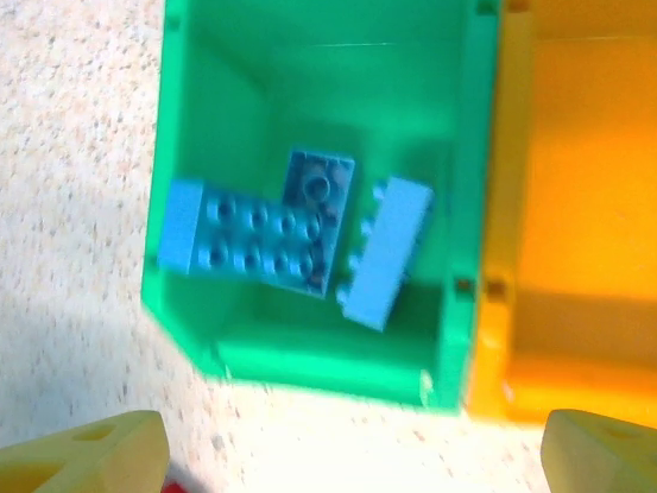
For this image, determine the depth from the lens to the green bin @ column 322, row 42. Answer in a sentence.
From the lens, the green bin @ column 322, row 42 is about 9.4 inches away.
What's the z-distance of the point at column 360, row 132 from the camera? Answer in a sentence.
The distance between the lens and the point at column 360, row 132 is 9.2 inches.
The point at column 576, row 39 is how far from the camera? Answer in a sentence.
The point at column 576, row 39 lies at roughly 8.2 inches from the camera.
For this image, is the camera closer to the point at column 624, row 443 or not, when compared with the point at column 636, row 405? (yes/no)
yes
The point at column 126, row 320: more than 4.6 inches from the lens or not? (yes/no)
yes
